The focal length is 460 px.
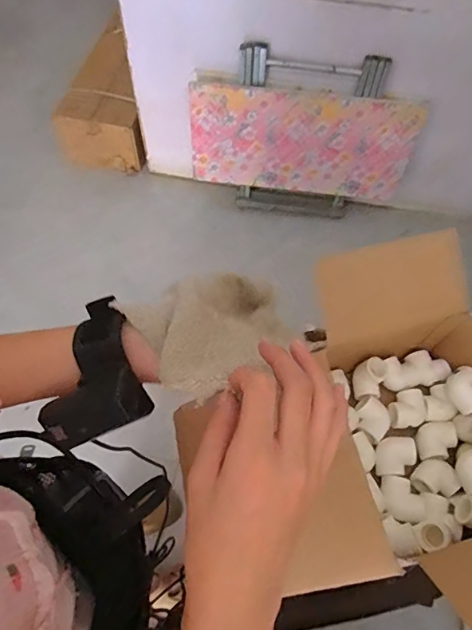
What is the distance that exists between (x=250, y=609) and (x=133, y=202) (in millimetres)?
1581

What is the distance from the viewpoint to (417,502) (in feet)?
1.77

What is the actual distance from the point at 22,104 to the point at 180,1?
120.1cm

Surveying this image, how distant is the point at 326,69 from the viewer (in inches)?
47.45

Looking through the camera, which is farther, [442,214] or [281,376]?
[442,214]

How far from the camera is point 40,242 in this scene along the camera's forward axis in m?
1.64

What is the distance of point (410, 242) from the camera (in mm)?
497

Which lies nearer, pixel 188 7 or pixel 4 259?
pixel 188 7

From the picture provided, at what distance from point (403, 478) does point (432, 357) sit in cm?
17.2

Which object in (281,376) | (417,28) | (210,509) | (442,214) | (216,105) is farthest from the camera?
(442,214)

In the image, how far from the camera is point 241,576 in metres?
0.21

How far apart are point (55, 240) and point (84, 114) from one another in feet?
1.46

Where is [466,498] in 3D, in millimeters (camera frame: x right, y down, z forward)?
(264, 211, 528)

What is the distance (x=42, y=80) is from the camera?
2037mm

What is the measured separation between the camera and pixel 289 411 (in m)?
0.23

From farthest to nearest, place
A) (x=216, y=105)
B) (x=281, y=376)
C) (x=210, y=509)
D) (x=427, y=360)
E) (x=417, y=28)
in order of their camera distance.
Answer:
(x=216, y=105) → (x=417, y=28) → (x=427, y=360) → (x=281, y=376) → (x=210, y=509)

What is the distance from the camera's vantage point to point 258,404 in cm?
21.7

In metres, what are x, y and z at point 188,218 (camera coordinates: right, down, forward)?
(-0.173, -0.350, 1.680)

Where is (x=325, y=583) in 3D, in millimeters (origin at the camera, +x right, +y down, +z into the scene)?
(87, 261, 449)

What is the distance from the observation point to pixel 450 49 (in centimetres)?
111.8

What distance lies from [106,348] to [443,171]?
1418 millimetres

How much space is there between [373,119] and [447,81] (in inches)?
7.73

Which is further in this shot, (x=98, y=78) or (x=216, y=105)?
(x=98, y=78)
